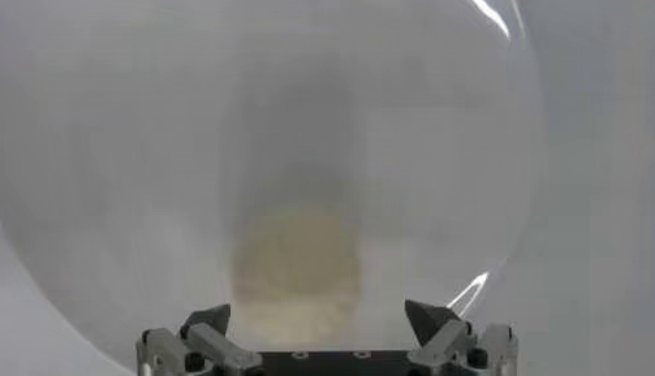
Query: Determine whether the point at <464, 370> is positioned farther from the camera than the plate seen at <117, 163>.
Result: no
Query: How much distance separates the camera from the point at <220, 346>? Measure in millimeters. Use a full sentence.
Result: The distance from the camera to the point at <220, 346> is 156 millimeters.
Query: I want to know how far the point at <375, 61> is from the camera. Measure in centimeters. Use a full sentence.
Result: Relative to the camera, the point at <375, 61> sits at a depth of 26.8 centimeters.
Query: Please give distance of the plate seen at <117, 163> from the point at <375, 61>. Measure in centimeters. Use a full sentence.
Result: Measured in 3D, the distance from the plate seen at <117, 163> to the point at <375, 61> is 16.2 centimeters.
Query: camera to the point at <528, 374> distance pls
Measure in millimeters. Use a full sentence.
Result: Relative to the camera, the point at <528, 374> sits at a depth of 336 millimeters.
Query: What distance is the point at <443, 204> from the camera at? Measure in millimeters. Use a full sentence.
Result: The point at <443, 204> is at a depth of 288 millimeters.
